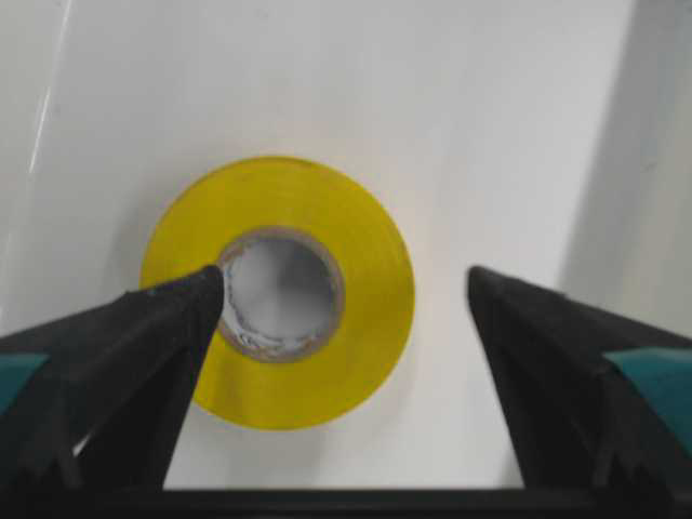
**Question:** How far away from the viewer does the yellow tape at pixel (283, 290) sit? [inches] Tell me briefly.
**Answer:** Maybe 7.5 inches.

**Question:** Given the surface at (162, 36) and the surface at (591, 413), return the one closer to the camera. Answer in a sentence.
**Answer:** I'd say the surface at (591, 413).

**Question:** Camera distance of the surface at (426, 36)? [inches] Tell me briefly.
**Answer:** Close to 8.0 inches.

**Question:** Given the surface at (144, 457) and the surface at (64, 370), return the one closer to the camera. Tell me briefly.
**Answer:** the surface at (64, 370)

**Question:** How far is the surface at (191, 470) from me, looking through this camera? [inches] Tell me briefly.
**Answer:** About 8.4 inches.

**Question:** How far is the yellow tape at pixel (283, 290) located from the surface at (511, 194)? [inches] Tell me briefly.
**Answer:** ~2.9 inches

